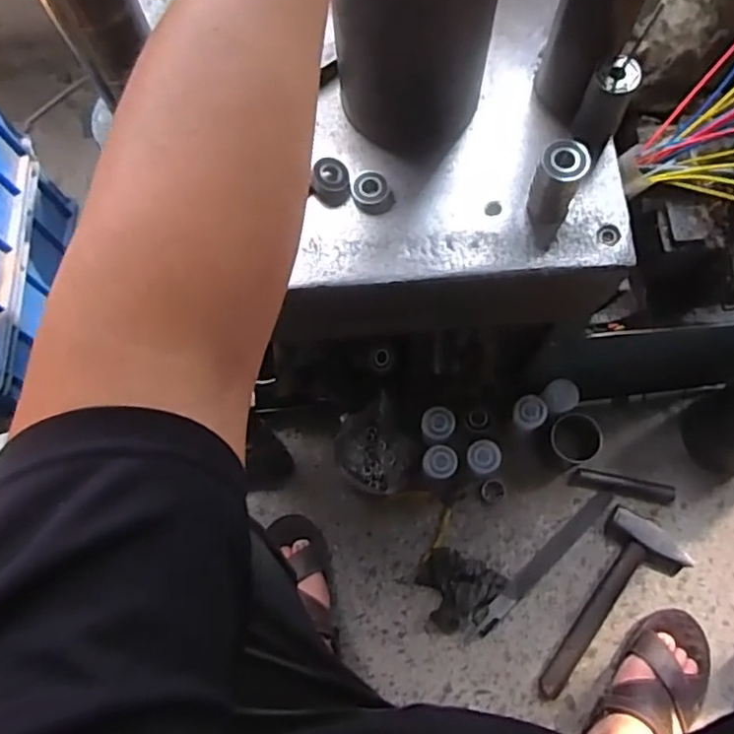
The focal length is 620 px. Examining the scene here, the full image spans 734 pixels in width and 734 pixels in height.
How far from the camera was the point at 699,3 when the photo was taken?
0.638m

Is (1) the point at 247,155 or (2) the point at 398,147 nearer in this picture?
(1) the point at 247,155

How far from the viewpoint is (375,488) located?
0.874 meters

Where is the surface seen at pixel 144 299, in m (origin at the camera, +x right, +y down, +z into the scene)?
(-0.079, -0.024, 0.222)

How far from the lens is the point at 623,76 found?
510 millimetres

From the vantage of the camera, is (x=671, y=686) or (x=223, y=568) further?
(x=671, y=686)

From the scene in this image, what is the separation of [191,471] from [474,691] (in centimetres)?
75.6

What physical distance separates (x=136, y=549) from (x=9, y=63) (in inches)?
49.86

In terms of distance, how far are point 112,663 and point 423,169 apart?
0.483 metres

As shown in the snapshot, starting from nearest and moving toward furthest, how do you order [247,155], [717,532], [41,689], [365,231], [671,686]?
[41,689] → [247,155] → [365,231] → [671,686] → [717,532]

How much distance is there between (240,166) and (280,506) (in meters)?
0.725

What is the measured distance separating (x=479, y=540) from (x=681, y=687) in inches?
12.05

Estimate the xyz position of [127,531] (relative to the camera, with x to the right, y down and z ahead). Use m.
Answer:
(-0.079, 0.054, 0.205)

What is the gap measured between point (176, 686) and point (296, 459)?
2.398 ft

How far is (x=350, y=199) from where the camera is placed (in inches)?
22.19

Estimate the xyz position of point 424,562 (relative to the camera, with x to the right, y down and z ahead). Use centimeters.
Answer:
(8.1, 27.8, 87.8)

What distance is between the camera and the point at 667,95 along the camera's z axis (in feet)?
2.249

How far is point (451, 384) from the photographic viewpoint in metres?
0.912

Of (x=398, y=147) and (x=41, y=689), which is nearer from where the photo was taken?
(x=41, y=689)

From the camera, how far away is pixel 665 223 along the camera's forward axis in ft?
2.120

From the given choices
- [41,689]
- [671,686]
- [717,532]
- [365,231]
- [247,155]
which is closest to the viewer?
[41,689]

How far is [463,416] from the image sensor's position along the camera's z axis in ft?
3.025

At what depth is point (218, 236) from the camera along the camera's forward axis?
0.233m
